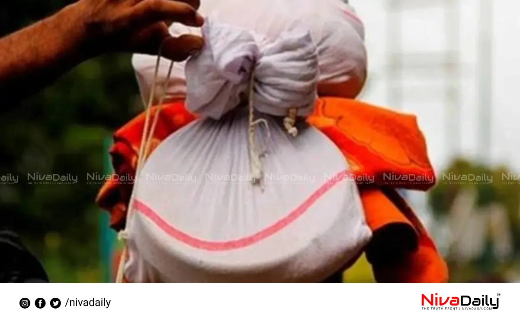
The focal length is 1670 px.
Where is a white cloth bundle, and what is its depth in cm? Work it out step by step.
Position in the image: (219, 178)
Opposite edges: (227, 281), (269, 43)
Span in pixels = sqrt((269 - 227)^2 + (281 - 43)^2) = 242 px
True span: about 25.6 cm
Depth = focal length * true span / span in pixels = 1670 * 25.6 / 242 = 176.7 cm
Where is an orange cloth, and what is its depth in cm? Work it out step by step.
Position in the image: (367, 157)
Opposite edges: (115, 136), (432, 186)
Span in pixels = sqrt((432 - 115)^2 + (186 - 136)^2) = 321 px
True span: about 35.5 cm
Depth = focal length * true span / span in pixels = 1670 * 35.5 / 321 = 184.7 cm
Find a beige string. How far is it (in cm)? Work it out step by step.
Position in the image: (142, 154)
Opposite edges: (115, 282), (163, 42)
Span in pixels = sqrt((163 - 115)^2 + (282 - 42)^2) = 245 px
True span: about 26.8 cm
Depth = focal length * true span / span in pixels = 1670 * 26.8 / 245 = 182.7 cm
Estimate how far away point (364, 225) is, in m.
1.76
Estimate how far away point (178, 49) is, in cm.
179.0
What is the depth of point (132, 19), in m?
1.76
